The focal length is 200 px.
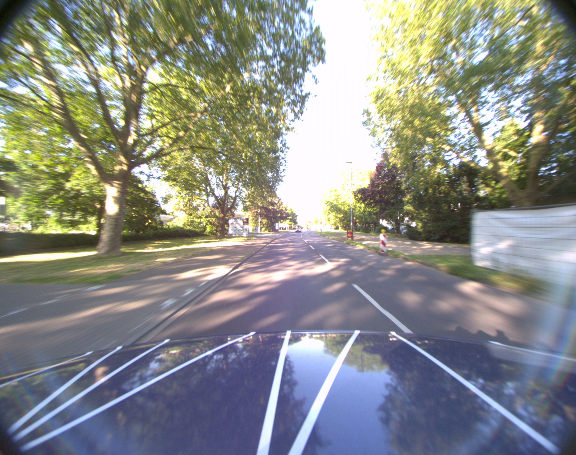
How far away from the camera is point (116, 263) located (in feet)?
30.7

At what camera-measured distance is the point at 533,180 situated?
481 inches

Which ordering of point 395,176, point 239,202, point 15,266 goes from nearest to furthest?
point 15,266 → point 395,176 → point 239,202

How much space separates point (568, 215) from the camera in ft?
14.0

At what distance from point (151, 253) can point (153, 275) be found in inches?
247

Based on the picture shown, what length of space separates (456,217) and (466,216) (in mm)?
1237

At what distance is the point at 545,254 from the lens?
4720 millimetres

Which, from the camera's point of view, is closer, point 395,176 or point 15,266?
point 15,266

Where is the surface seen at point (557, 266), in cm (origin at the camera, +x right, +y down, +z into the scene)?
(592, 81, 446)

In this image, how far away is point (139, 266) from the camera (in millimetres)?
8227

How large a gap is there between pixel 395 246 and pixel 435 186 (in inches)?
479

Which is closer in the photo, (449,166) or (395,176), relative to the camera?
(449,166)

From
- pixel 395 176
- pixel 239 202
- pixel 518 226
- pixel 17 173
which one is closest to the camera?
pixel 518 226

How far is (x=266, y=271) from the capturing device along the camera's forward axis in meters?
7.91

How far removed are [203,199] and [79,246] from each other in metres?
23.1

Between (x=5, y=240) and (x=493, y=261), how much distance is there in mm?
22296

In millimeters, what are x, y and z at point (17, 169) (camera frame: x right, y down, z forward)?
(-15513, -3415, 11533)

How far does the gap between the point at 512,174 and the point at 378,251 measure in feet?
46.6

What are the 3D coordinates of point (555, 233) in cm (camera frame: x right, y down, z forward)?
(591, 7, 450)

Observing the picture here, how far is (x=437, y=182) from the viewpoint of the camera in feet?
70.7

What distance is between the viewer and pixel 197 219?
1309 inches

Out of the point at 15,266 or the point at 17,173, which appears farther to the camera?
the point at 17,173

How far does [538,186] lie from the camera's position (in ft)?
42.9
